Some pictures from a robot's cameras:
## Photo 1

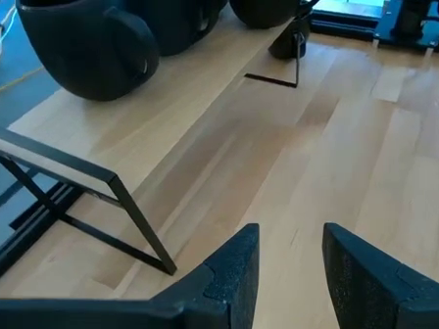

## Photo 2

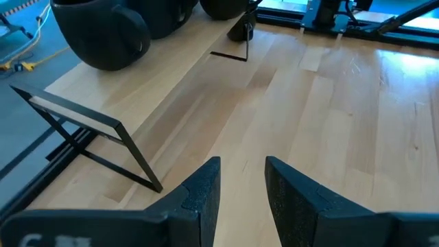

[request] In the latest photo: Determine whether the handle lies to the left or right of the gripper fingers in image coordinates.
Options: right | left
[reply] left
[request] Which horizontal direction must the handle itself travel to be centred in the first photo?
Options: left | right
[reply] right
